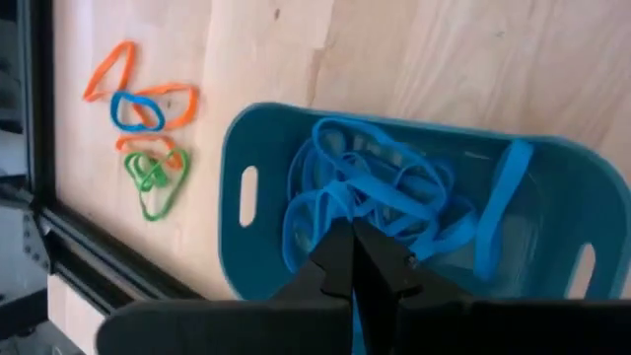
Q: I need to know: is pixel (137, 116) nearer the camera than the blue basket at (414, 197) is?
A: nope
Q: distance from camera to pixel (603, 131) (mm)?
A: 135
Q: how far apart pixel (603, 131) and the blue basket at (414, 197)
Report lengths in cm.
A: 8.4
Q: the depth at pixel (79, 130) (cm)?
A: 31.8
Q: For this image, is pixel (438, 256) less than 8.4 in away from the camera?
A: yep
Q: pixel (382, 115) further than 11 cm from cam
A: yep
